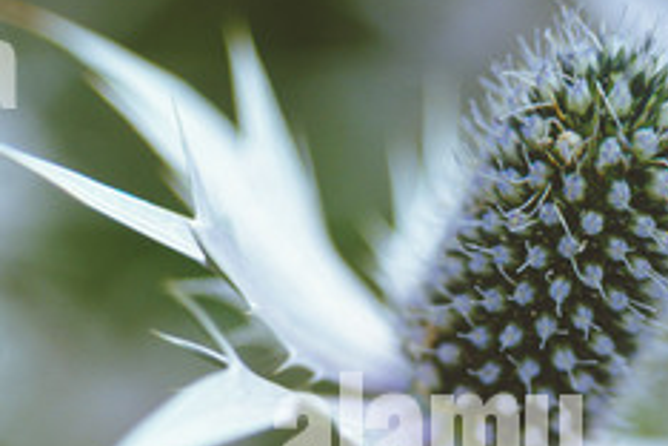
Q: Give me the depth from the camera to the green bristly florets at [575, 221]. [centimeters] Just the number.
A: 16.7
